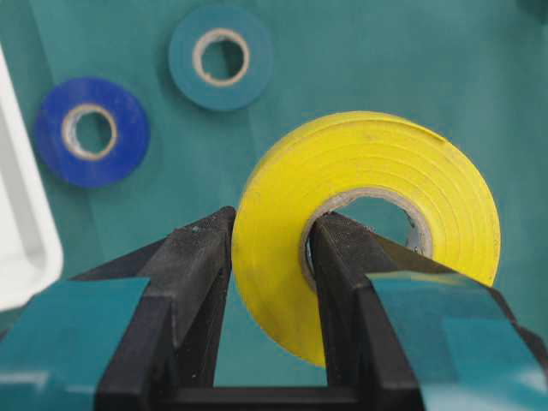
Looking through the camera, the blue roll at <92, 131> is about 38.8 centimetres away.
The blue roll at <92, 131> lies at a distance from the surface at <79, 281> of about 31.1 centimetres.
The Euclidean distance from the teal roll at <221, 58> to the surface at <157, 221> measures 12.5 centimetres.
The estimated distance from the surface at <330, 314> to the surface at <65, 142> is 30.0 centimetres.
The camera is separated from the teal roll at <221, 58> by 38.3 centimetres.
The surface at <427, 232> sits 14.2 centimetres from the camera.
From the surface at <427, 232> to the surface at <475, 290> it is 5.2 centimetres.
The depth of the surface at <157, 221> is 39.5 centimetres.
